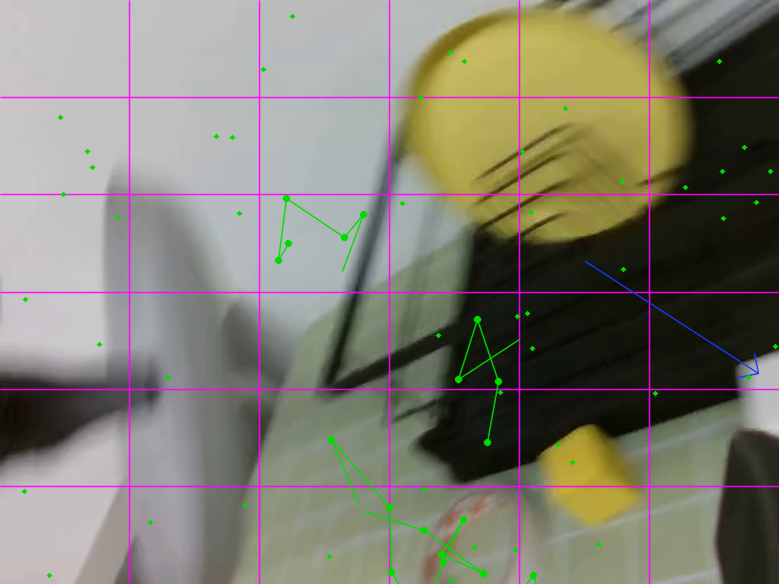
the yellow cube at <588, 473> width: 0.049 m.
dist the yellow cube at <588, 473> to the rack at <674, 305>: 0.112 m.
